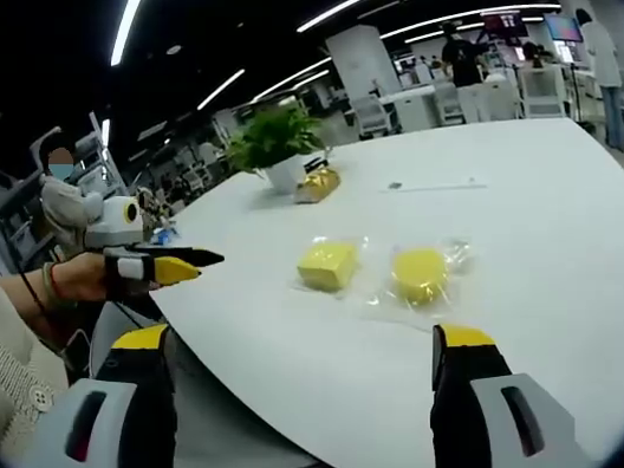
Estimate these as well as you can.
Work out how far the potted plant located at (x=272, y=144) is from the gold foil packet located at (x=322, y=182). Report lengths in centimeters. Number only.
25.1

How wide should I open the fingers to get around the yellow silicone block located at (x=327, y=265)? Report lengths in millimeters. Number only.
99

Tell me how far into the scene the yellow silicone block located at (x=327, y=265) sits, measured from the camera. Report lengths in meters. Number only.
0.396

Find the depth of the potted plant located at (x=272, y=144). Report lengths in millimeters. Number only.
869

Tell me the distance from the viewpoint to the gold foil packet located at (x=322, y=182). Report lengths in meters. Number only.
0.766

